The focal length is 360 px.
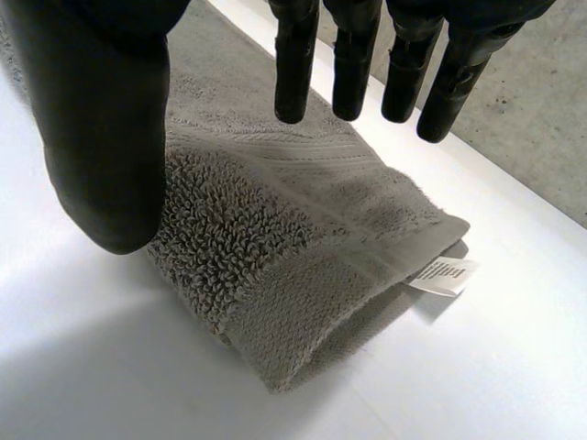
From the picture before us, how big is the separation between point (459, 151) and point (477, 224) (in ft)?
0.54

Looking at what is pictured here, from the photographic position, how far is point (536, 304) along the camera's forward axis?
0.36 meters

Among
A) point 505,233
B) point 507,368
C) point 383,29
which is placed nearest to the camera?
point 507,368

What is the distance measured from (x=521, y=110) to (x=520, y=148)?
5.5cm

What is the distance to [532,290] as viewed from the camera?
14.62 inches

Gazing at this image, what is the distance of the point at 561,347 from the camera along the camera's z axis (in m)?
0.33

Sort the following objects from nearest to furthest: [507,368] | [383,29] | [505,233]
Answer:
1. [507,368]
2. [505,233]
3. [383,29]

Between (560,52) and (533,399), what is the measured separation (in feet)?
1.49

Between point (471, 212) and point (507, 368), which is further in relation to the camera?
point (471, 212)

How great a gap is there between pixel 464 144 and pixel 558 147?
12.2cm

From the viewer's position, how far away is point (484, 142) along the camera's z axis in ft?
1.85

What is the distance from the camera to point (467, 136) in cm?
57.5

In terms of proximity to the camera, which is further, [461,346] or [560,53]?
[560,53]

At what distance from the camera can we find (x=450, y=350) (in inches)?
11.35

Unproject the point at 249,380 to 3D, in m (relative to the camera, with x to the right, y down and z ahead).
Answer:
(-0.025, 0.103, 0.225)

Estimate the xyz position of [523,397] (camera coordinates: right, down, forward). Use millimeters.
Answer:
(182, 141, 279)

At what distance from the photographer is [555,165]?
20.27 inches

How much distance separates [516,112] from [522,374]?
15.62 inches

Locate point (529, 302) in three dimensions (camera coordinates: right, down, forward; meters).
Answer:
(0.239, 0.086, 0.357)

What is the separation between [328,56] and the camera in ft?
2.06

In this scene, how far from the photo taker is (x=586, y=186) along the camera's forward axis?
499 millimetres

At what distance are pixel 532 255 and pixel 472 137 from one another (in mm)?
231

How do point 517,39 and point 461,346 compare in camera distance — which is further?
point 517,39
